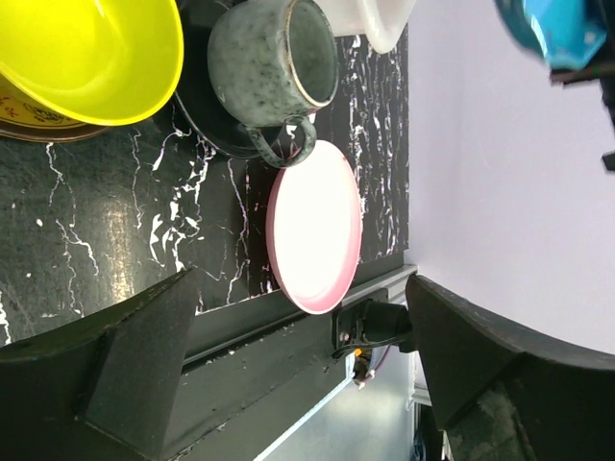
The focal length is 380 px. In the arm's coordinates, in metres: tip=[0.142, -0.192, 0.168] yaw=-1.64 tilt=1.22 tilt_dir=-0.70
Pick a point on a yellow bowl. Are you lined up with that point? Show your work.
Yellow bowl: at (99, 61)
Spot straight below the gripper: (86, 261)
Error right in the picture ~ -0.003 m
Error up in the picture ~ 0.121 m
Picture right, in the arm's axes = (cos(yaw), sin(yaw)) = (cos(-1.64), sin(-1.64)) = (-0.069, -0.998)
Picture up, in the arm's axes = (-sin(yaw), cos(yaw)) = (0.998, -0.069)
Move = error right * picture right + error up * picture up = -0.003 * (-0.069, -0.998) + 0.121 * (0.998, -0.069) = (0.121, -0.005) m
Target = tip + move = (0.142, -0.192) + (0.121, -0.005) = (0.263, -0.197) m
Distance to move = sqrt(0.121**2 + (-0.005)**2) = 0.121 m
Lined up (within 0.02 m)? 0.121 >= 0.02, so no
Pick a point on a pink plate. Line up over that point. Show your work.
Pink plate: at (314, 225)
Spot straight below the gripper: (86, 261)
Error right in the picture ~ 0.269 m
Error up in the picture ~ 0.030 m
Picture right, in the arm's axes = (cos(yaw), sin(yaw)) = (cos(-1.64), sin(-1.64)) = (-0.069, -0.998)
Picture up, in the arm's axes = (-sin(yaw), cos(yaw)) = (0.998, -0.069)
Move = error right * picture right + error up * picture up = 0.269 * (-0.069, -0.998) + 0.030 * (0.998, -0.069) = (0.011, -0.271) m
Target = tip + move = (0.142, -0.192) + (0.011, -0.271) = (0.153, -0.463) m
Distance to move = sqrt(0.011**2 + (-0.271)**2) = 0.271 m
Lined up already (within 0.02 m)? 0.271 >= 0.02, so no
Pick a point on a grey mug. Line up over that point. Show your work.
Grey mug: at (272, 53)
Spot straight below the gripper: (86, 261)
Error right in the picture ~ 0.077 m
Error up in the picture ~ 0.143 m
Picture right, in the arm's axes = (cos(yaw), sin(yaw)) = (cos(-1.64), sin(-1.64)) = (-0.069, -0.998)
Picture up, in the arm's axes = (-sin(yaw), cos(yaw)) = (0.998, -0.069)
Move = error right * picture right + error up * picture up = 0.077 * (-0.069, -0.998) + 0.143 * (0.998, -0.069) = (0.137, -0.087) m
Target = tip + move = (0.142, -0.192) + (0.137, -0.087) = (0.279, -0.279) m
Distance to move = sqrt(0.137**2 + (-0.087)**2) = 0.162 m
Lined up already (within 0.02 m)? 0.162 >= 0.02, so no
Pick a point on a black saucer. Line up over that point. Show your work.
Black saucer: at (202, 108)
Spot straight below the gripper: (86, 261)
Error right in the picture ~ 0.079 m
Error up in the picture ~ 0.118 m
Picture right, in the arm's axes = (cos(yaw), sin(yaw)) = (cos(-1.64), sin(-1.64)) = (-0.069, -0.998)
Picture up, in the arm's axes = (-sin(yaw), cos(yaw)) = (0.998, -0.069)
Move = error right * picture right + error up * picture up = 0.079 * (-0.069, -0.998) + 0.118 * (0.998, -0.069) = (0.112, -0.087) m
Target = tip + move = (0.142, -0.192) + (0.112, -0.087) = (0.254, -0.279) m
Distance to move = sqrt(0.112**2 + (-0.087)**2) = 0.142 m
Lined up already (within 0.02 m)? 0.142 >= 0.02, so no
